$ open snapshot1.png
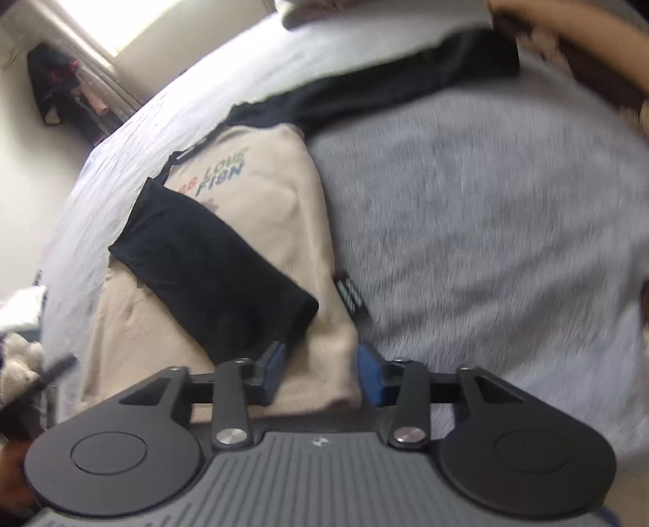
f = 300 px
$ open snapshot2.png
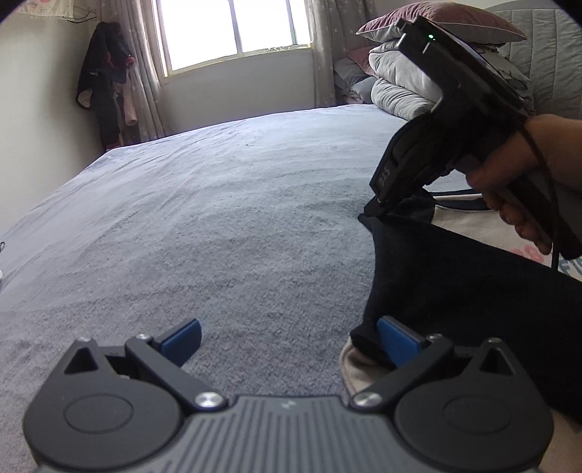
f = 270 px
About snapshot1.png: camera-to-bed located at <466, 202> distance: 19 cm.
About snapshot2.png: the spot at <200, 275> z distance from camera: 22 cm.
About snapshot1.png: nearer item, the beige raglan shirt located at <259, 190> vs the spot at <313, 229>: The spot at <313, 229>.
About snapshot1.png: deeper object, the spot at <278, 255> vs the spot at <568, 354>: The spot at <278, 255>.
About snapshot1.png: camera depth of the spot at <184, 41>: 174 cm.
